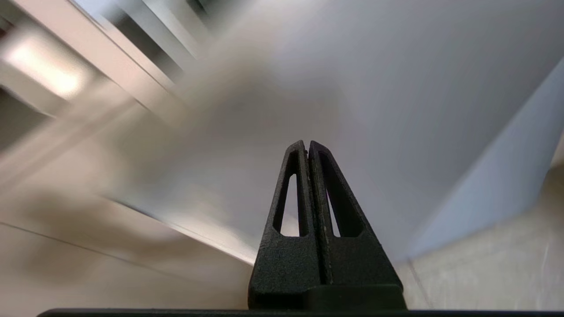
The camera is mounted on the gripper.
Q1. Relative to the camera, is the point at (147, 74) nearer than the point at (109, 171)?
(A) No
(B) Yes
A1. B

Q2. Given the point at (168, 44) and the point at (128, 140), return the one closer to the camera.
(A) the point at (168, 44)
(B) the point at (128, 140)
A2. A

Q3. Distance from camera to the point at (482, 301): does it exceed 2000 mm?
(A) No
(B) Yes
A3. A

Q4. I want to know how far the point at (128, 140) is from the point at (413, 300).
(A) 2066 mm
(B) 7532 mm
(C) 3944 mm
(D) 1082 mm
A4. D

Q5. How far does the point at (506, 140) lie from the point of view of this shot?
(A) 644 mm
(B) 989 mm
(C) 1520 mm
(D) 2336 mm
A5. A

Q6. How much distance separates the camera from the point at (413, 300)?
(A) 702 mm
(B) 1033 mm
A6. B

